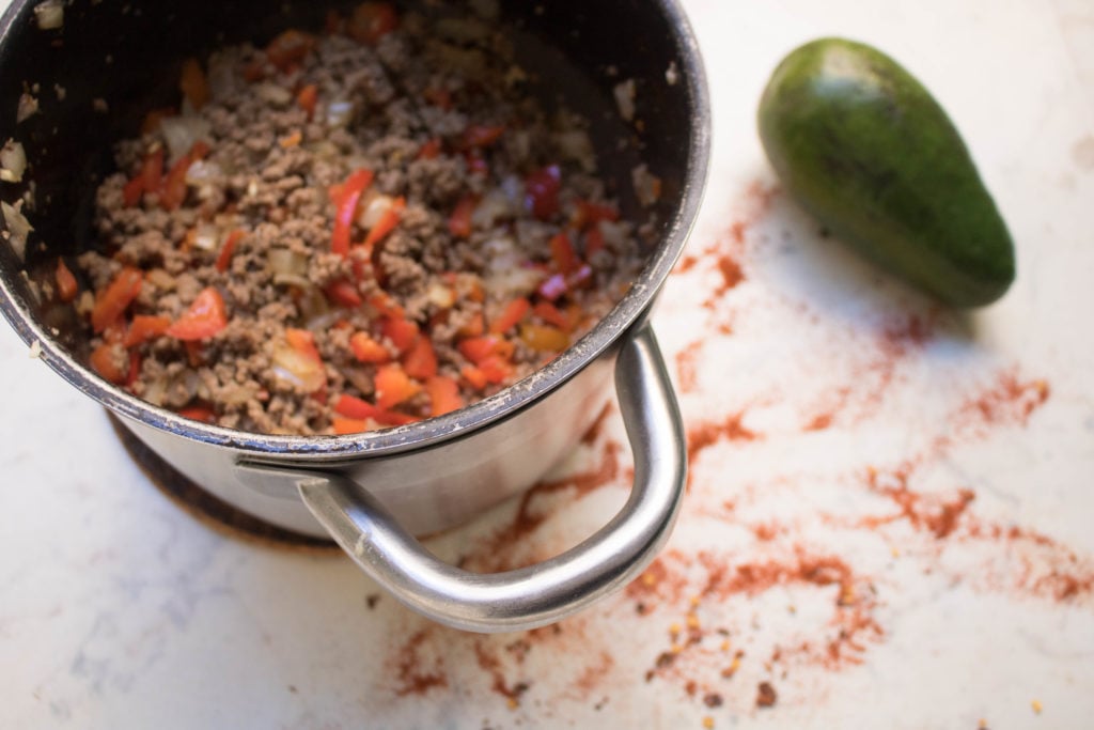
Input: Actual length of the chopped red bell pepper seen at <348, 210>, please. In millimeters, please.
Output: 29 mm
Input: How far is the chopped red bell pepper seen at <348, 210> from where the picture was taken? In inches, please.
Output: 19.7 in
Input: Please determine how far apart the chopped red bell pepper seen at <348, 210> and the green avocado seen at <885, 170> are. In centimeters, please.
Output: 18.6 cm
